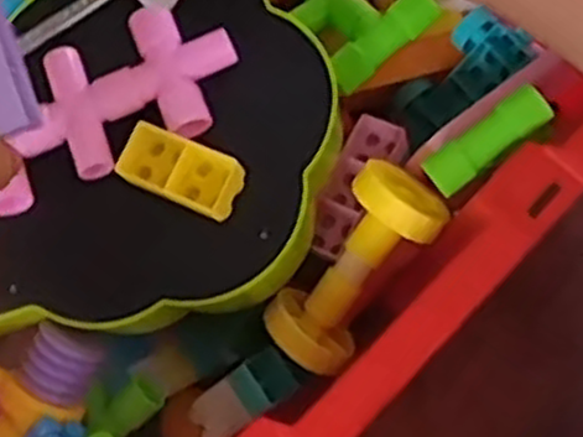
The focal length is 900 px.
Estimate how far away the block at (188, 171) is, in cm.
37.2
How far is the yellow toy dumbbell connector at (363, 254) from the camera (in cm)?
40.6
